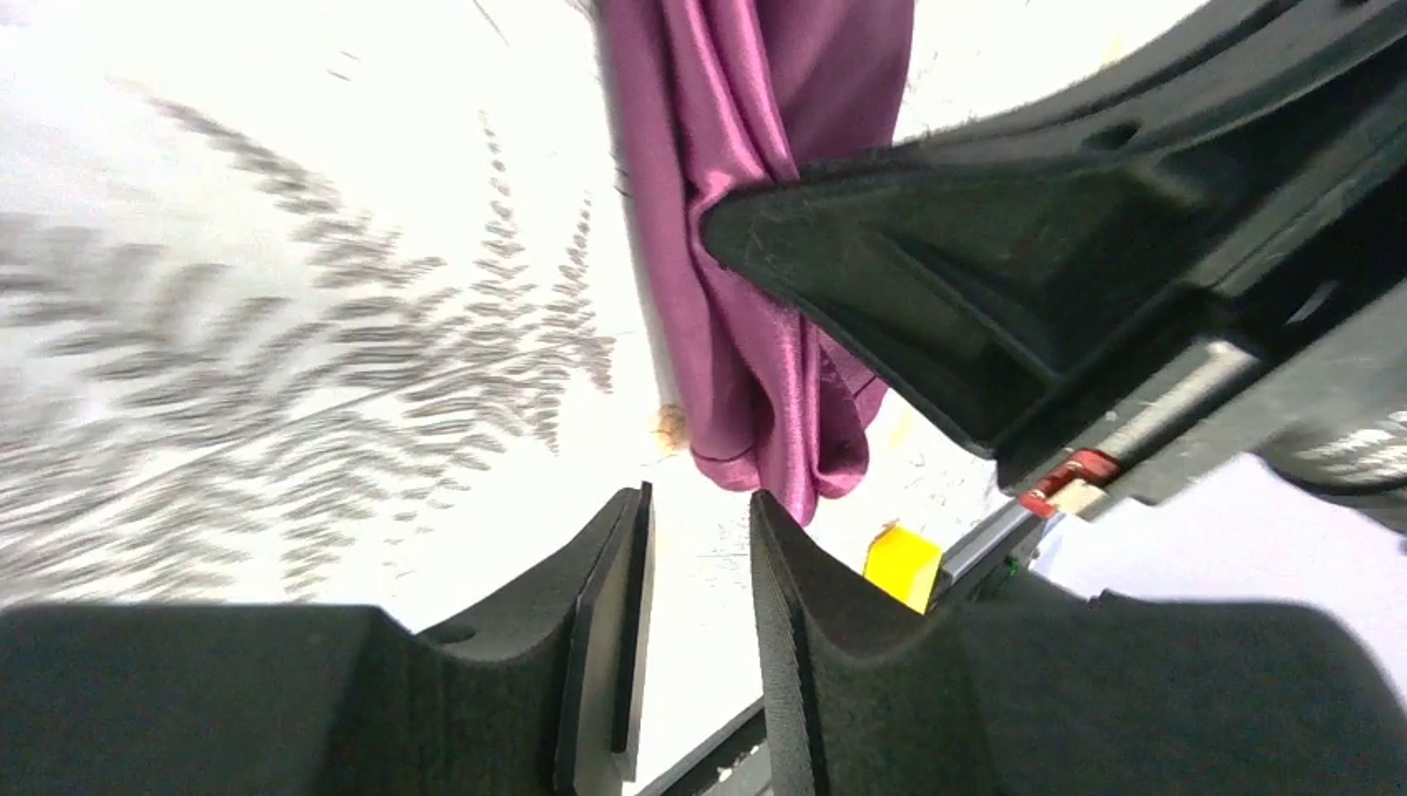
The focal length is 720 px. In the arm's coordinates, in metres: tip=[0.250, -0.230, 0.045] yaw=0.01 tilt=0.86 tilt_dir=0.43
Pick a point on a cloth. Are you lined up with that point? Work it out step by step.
Cloth: at (759, 82)
Spot straight below the gripper: (589, 429)
Gap right in the picture ≈ 0.032 m
Gap up in the picture ≈ 0.076 m
Picture right, in the arm's axes = (cos(yaw), sin(yaw)) = (cos(0.01), sin(0.01)) = (1.000, 0.010)
Picture up, in the arm's axes = (-sin(yaw), cos(yaw)) = (-0.010, 1.000)
Move = gap right × picture right + gap up × picture up = 0.032 × (1.000, 0.010) + 0.076 × (-0.010, 1.000) = (0.031, 0.076) m
Target = tip + move = (0.250, -0.230) + (0.031, 0.076) = (0.281, -0.154) m
Length of the move = √(0.031² + 0.076²) = 0.082 m
Lined up (within 0.02 m)? 0.082 ≥ 0.02, so no
